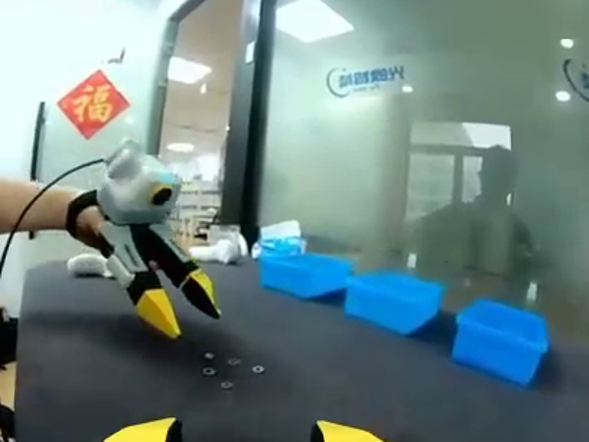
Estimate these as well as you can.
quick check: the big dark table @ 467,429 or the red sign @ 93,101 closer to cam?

the big dark table

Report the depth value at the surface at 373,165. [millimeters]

around 741 millimeters

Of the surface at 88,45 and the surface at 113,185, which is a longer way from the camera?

the surface at 88,45

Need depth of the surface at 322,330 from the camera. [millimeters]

around 361 millimeters

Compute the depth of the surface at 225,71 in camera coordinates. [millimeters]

around 1355 millimeters

